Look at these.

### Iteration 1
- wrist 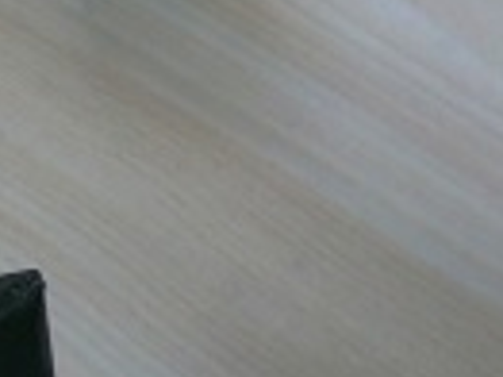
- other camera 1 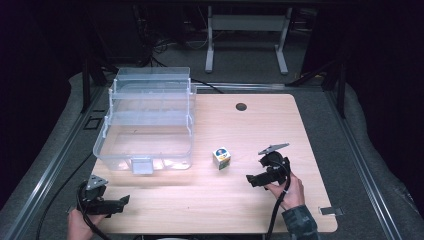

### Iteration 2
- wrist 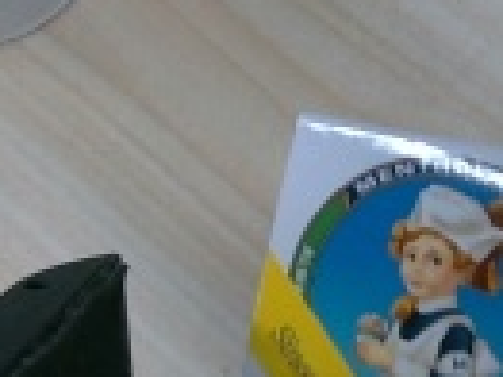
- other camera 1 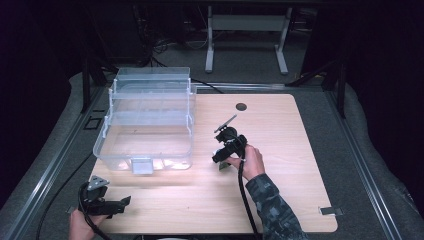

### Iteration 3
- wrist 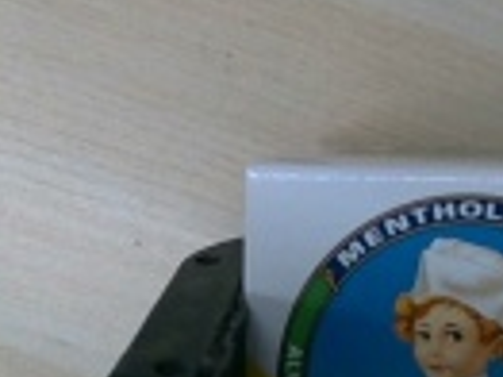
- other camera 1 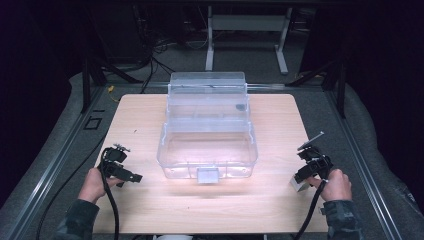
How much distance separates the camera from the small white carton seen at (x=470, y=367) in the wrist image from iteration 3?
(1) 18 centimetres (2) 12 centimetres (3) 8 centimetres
3

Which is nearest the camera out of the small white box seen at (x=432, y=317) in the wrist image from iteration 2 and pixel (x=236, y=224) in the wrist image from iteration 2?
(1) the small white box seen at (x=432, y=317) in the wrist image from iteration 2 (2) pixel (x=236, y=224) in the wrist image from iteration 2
1

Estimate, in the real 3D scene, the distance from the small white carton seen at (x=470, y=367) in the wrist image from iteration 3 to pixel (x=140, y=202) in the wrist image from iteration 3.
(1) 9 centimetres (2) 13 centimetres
1

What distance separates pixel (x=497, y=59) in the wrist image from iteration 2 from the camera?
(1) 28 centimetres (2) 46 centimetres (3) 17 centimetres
3

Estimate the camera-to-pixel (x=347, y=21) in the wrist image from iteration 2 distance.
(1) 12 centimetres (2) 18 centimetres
2

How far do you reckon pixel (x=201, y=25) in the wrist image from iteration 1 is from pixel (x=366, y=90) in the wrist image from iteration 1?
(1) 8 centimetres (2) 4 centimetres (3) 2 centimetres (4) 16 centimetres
2

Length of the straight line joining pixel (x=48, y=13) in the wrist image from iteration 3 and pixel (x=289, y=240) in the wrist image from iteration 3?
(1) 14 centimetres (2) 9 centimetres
2

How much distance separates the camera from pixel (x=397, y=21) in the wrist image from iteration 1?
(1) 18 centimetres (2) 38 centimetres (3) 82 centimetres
1

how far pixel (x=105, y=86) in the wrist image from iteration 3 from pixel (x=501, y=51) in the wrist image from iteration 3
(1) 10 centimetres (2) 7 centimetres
2

